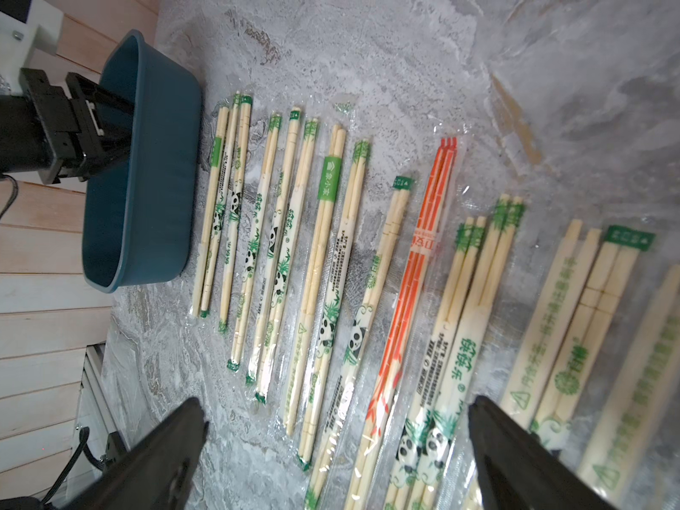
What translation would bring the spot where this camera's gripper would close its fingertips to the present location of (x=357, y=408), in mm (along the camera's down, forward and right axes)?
(36, 77, 10)

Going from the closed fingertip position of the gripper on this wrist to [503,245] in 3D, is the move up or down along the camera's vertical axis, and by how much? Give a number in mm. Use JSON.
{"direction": "up", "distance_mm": 54}

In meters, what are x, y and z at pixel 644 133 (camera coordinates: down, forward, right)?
(-0.042, 0.104, 0.112)

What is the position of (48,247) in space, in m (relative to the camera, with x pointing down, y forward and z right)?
(-0.011, 0.471, -0.480)

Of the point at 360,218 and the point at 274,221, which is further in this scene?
the point at 274,221

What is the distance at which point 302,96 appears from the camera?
214 mm

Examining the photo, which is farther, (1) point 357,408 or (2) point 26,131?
(2) point 26,131

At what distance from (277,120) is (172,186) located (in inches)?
5.30

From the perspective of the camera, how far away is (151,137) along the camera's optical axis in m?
0.264

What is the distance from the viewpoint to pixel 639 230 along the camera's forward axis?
0.337 ft

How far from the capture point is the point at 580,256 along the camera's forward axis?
4.35 inches

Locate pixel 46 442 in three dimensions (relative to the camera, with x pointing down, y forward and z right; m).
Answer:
(0.334, 0.550, -0.561)

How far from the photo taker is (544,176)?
0.400 feet

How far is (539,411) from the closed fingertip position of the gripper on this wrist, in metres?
0.083

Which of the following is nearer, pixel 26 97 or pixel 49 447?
pixel 26 97

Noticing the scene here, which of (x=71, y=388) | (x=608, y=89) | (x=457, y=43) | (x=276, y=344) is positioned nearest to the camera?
(x=608, y=89)

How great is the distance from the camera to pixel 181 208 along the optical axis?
0.297 metres

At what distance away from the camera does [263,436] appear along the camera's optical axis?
0.225 m

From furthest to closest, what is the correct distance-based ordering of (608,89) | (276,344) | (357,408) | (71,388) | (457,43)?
(71,388), (276,344), (357,408), (457,43), (608,89)

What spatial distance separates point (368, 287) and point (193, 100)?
0.900 feet

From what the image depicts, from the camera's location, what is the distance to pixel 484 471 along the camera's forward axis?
90 millimetres

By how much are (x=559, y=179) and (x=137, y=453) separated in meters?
0.165

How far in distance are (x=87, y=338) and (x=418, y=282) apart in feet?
2.218

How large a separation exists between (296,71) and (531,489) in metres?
0.256

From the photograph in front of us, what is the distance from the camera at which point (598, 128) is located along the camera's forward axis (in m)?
0.112

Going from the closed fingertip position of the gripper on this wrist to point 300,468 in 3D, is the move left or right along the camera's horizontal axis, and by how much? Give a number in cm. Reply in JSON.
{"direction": "left", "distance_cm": 2.8}

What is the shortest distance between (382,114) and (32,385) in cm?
72.6
